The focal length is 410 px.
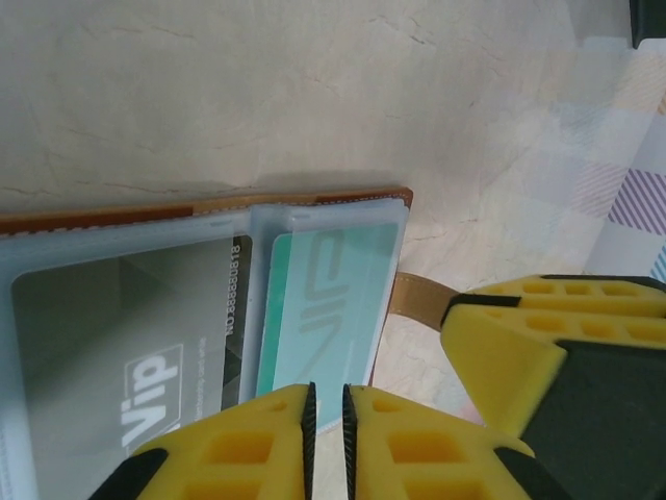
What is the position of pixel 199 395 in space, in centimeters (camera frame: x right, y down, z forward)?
(-3.6, 4.1, 11.5)

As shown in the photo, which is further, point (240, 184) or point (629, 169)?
point (629, 169)

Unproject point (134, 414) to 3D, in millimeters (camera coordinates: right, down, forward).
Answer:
(-48, 41, 101)

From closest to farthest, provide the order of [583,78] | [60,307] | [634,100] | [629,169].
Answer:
1. [60,307]
2. [583,78]
3. [634,100]
4. [629,169]

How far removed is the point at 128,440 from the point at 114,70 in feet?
0.285

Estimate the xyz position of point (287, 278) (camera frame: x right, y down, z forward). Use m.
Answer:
(-0.012, 0.008, 0.122)

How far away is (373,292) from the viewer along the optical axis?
0.160 metres

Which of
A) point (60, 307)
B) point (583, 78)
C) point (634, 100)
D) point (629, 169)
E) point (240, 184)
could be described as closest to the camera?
point (60, 307)

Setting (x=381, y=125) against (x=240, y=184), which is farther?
(x=381, y=125)

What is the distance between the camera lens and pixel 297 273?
0.124 m

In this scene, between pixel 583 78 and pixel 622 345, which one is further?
pixel 583 78

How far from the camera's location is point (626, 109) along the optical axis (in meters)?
0.436

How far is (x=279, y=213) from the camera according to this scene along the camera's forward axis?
115mm

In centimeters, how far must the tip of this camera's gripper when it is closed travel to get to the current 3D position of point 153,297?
4.8

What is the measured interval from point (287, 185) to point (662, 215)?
0.723 m

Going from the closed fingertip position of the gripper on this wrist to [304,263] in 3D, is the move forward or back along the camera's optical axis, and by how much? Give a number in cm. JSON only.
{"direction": "forward", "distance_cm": 3.2}

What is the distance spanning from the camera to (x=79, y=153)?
82mm

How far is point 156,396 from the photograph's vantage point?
0.342 feet

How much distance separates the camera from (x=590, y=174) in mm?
419

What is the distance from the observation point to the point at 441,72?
162mm

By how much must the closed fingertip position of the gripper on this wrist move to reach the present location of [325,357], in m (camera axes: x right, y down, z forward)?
(-0.001, 0.005, 0.060)

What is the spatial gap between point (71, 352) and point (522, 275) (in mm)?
367

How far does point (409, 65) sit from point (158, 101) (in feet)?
0.308

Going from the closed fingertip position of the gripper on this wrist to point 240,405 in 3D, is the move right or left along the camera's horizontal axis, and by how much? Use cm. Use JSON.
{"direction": "left", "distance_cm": 1.7}

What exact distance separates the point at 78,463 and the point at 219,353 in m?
0.040

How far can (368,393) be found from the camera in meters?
0.083
